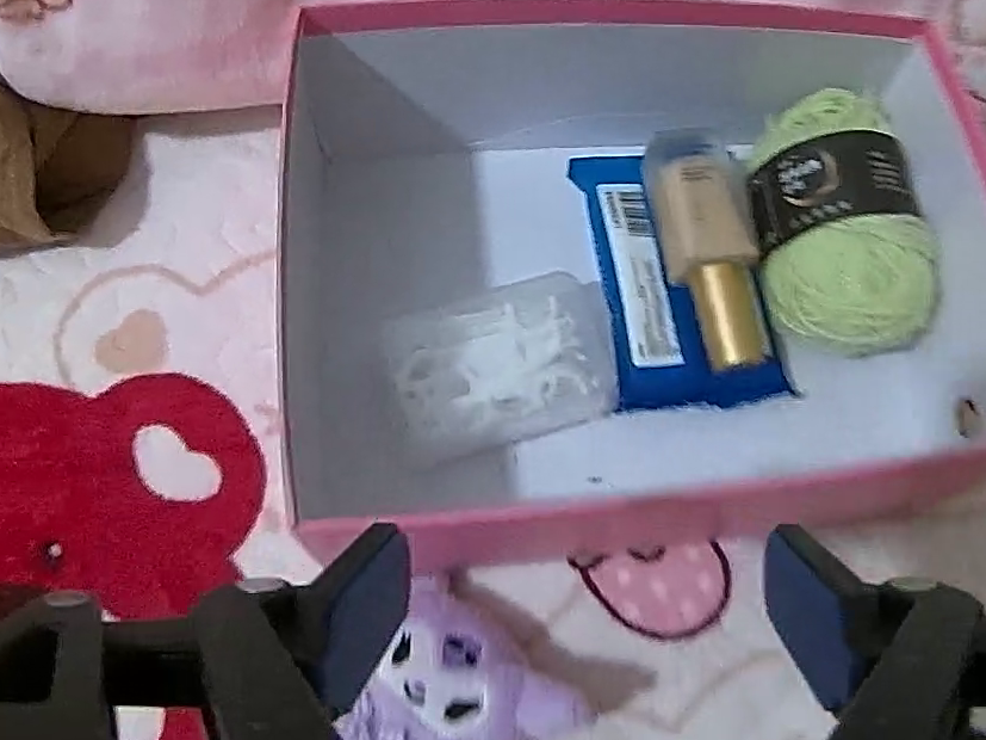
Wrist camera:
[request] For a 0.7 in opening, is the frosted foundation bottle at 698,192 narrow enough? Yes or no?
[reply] No
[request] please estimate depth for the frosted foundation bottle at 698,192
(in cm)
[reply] That's 39.1 cm.
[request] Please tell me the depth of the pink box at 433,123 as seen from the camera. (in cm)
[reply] It's roughly 41.1 cm from the lens.
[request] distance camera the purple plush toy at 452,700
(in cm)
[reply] 31.2 cm or so.
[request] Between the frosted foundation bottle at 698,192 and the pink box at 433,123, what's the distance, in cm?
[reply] It comes to 13.0 cm.
